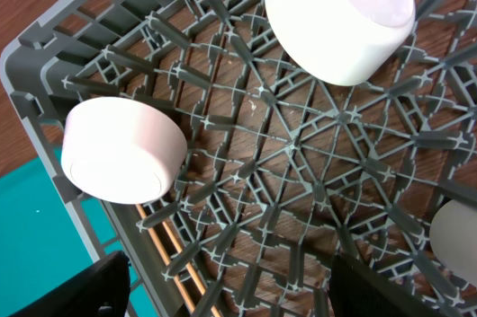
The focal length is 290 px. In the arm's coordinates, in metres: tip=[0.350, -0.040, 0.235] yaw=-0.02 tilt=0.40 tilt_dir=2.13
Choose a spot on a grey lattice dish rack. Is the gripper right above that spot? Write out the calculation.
Grey lattice dish rack: pixel (272, 183)
Going straight down, the gripper lands at: (278, 172)
Gap right in the image ≈ -0.007 m
Gap up in the image ≈ -0.012 m
Image right, in the arm's axes = (cos(yaw), sin(yaw)) = (cos(-0.02), sin(-0.02)) = (1.000, -0.020)
Image up, in the arm's axes = (-sin(yaw), cos(yaw)) = (0.020, 1.000)
Move = gap right × image right + gap up × image up = -0.007 × (1.000, -0.020) + (-0.012) × (0.020, 1.000) = (-0.007, -0.012) m
Goal = tip + move = (0.350, -0.040) + (-0.007, -0.012) = (0.343, -0.052) m
Length of the move = √((-0.007)² + (-0.012)²) = 0.014 m
Lined up (within 0.02 m)? 0.014 < 0.02, so yes
